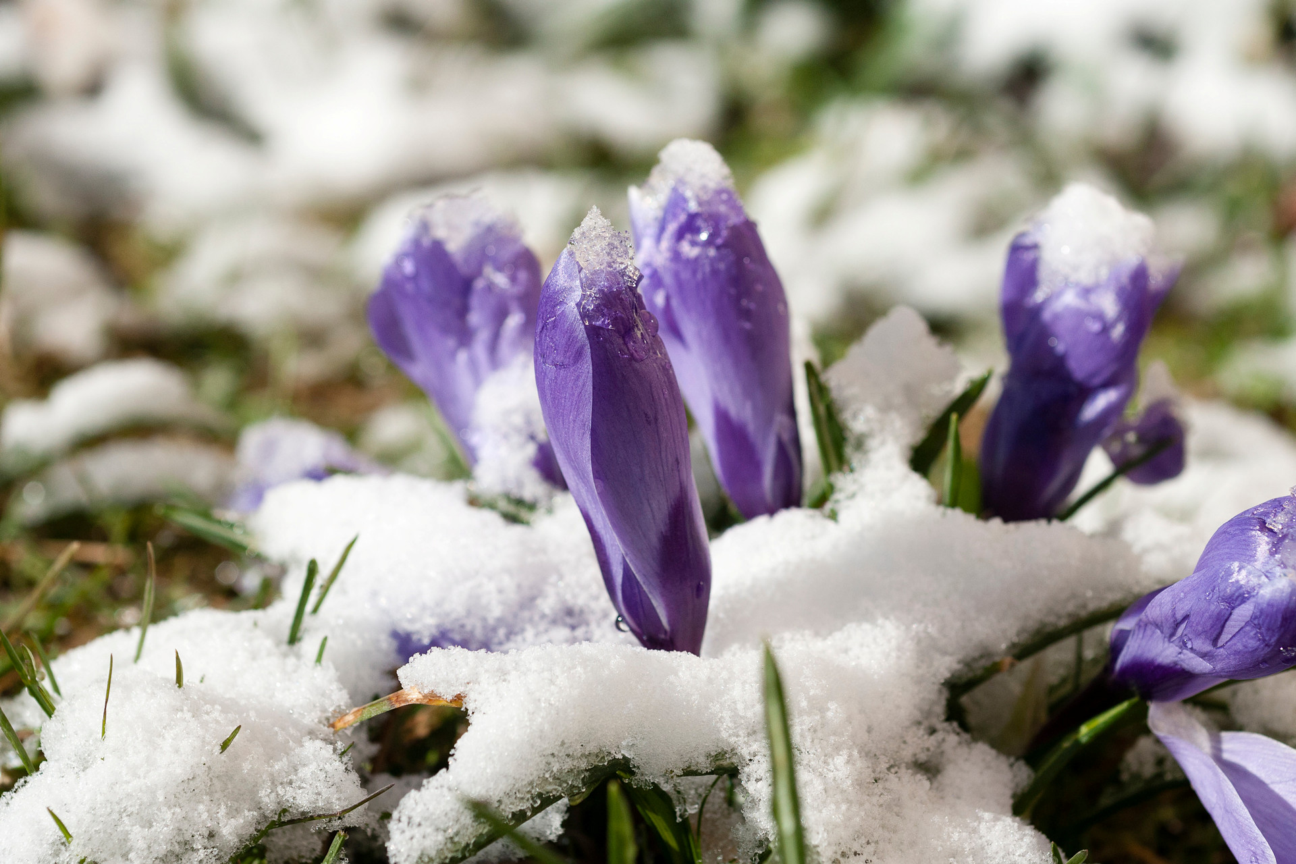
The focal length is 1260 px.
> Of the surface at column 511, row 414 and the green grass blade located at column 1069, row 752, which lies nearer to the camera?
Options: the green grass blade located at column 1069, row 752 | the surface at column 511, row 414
the green grass blade located at column 1069, row 752
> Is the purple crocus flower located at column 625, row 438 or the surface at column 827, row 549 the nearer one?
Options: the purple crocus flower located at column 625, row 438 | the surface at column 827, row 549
the purple crocus flower located at column 625, row 438
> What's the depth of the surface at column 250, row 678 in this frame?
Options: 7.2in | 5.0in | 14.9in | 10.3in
5.0in
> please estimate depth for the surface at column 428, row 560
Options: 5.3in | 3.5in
5.3in
